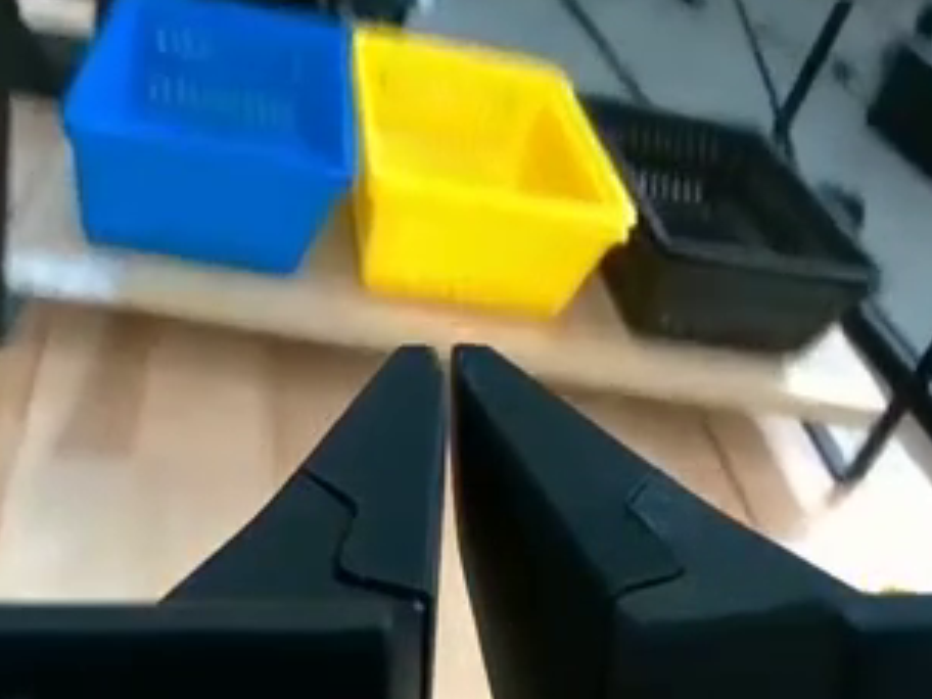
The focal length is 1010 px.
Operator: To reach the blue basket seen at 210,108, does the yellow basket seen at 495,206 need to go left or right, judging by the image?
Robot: Left
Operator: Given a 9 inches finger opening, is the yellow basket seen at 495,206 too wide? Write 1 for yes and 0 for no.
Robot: 0
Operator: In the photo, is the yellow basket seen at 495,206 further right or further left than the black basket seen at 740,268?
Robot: Left
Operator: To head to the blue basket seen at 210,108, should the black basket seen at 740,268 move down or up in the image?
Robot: Up
